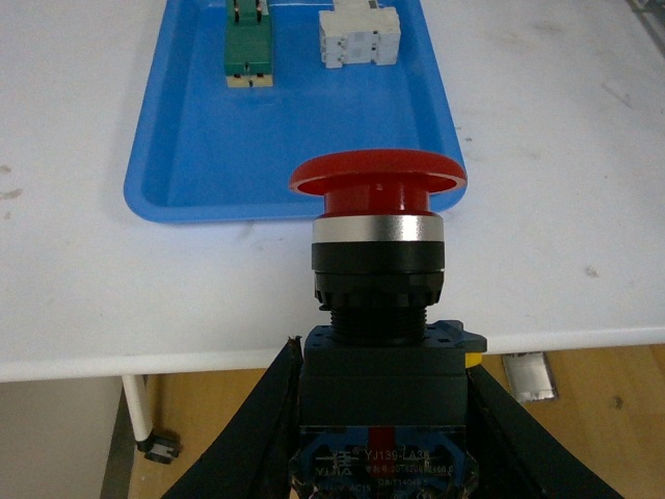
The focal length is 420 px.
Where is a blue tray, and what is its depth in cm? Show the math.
Pixel: (187, 136)
Endpoints: (141, 111), (448, 111)
Span in the image = 448 - 141 = 307 px
Real span ≈ 26.3 cm
Distance = focal length · real span / span in the image = 420 · 26.3 / 307 = 36.0 cm
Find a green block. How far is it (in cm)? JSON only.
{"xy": [249, 43], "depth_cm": 39.9}
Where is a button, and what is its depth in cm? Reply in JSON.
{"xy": [378, 261], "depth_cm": 7.8}
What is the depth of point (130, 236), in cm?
33.3
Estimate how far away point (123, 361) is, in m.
0.285
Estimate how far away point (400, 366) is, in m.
0.077
